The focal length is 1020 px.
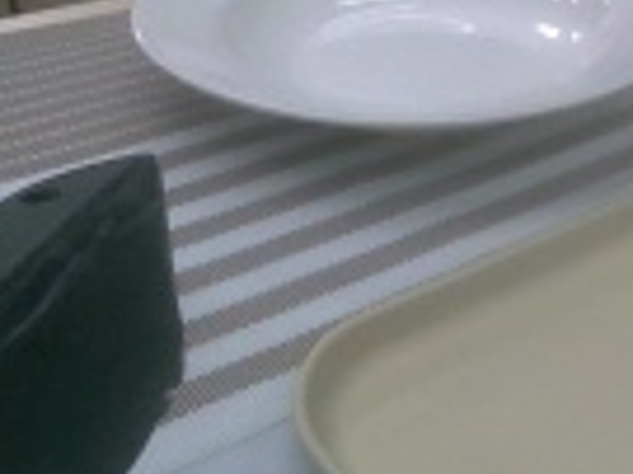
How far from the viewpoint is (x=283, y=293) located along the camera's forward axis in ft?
0.987

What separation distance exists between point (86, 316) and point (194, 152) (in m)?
0.293

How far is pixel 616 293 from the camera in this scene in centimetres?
28.0

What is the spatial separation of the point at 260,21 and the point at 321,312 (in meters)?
0.169

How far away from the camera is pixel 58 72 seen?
1.418 feet

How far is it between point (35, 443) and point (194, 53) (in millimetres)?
306

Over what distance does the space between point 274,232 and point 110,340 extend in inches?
9.46

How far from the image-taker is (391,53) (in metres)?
0.413

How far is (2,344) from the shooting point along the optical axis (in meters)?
0.074

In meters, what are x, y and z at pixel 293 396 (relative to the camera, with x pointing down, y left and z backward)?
(0.036, 0.004, -0.244)

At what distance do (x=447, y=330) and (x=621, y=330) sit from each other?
0.047 m

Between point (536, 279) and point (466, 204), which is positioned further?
point (466, 204)

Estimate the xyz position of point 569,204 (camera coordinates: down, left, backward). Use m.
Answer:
(-0.010, -0.082, -0.326)

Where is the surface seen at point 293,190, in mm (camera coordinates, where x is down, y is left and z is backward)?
(-16, 6, -346)

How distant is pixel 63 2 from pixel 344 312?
4.619ft

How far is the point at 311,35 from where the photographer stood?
42.6cm

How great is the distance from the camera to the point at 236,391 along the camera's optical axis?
26.9 centimetres

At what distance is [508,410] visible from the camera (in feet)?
0.816

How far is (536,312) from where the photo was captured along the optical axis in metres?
0.278
